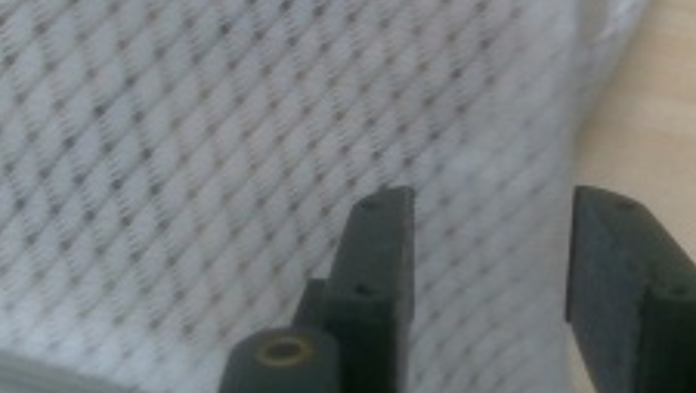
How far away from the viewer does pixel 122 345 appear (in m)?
0.17

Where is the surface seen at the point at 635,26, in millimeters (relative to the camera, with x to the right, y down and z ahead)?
(84, -50, 187)

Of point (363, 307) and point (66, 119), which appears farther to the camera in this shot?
point (66, 119)

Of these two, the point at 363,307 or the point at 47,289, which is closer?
the point at 363,307

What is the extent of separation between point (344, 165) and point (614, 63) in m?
0.09

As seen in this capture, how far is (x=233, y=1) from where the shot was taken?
14.6cm

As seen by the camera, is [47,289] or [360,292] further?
[47,289]

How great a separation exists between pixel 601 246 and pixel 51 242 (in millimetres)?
126

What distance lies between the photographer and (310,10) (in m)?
0.14

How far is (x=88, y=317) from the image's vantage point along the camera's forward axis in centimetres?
16.9

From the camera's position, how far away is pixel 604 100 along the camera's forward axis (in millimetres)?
185

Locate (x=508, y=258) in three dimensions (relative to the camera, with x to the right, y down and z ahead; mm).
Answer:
(37, 14, 150)

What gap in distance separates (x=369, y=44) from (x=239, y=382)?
0.09 meters

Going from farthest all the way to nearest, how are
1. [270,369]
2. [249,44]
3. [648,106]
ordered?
[648,106], [249,44], [270,369]

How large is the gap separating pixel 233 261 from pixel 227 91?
0.131 feet

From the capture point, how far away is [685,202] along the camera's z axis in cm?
17.2

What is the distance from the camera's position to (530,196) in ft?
0.49

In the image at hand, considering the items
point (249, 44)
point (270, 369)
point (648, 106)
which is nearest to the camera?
point (270, 369)

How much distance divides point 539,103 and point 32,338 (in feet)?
0.43

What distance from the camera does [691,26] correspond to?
0.19m

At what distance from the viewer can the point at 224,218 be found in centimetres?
16.1

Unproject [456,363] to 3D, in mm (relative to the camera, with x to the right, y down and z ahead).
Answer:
(26, 40, 158)

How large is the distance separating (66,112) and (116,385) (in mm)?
65
